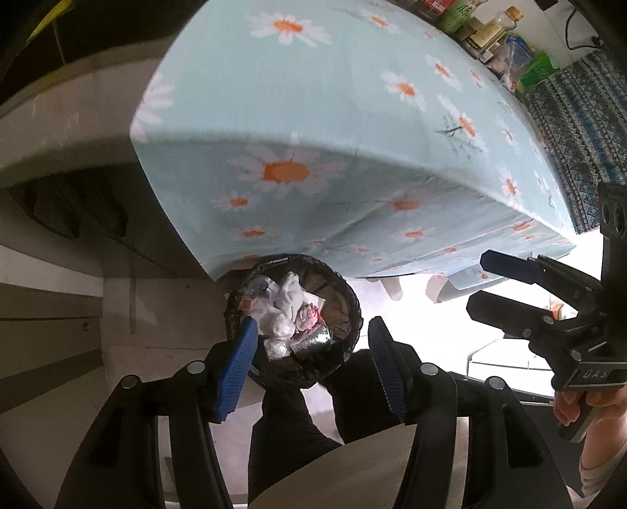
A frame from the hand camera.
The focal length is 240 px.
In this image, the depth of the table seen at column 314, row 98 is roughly 11 centimetres.
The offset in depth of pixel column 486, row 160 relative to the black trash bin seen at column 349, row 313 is -32 centimetres.
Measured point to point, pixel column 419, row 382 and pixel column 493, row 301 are 7 centimetres apart.
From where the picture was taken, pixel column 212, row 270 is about 41 centimetres away.
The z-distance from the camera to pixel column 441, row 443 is 4 centimetres.
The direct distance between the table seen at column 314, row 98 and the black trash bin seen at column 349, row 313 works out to 42 centimetres.
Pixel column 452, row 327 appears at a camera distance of 123 centimetres.
